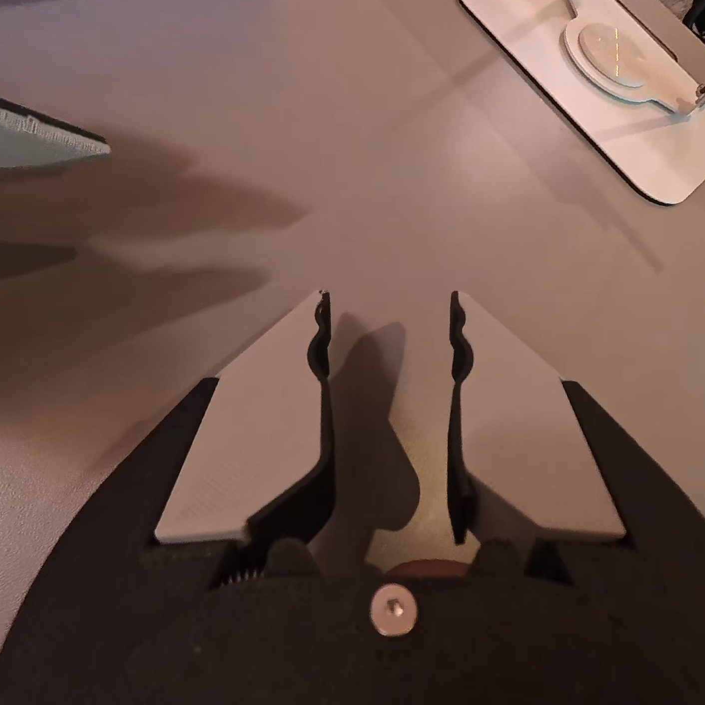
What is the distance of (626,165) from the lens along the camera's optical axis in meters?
0.243

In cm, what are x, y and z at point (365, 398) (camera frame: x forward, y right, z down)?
(16.2, 0.7, 1.8)

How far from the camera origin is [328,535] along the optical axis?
0.144 m

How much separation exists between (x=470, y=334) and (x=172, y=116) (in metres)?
0.170

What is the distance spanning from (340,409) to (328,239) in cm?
7.7

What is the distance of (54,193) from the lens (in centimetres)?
16.3

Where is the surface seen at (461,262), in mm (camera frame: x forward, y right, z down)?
(194, 56, -46)

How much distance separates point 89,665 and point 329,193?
17.9cm

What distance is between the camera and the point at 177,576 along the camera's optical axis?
0.200ft

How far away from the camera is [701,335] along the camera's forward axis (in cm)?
21.3

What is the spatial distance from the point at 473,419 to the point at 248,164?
6.36 inches

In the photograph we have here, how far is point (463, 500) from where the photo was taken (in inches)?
2.87

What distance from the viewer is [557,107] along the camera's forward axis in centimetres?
25.3

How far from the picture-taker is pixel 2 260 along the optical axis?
15.2cm

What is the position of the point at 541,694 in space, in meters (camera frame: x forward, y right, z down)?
(0.043, 0.021, 0.036)

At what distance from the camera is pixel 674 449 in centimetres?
18.4
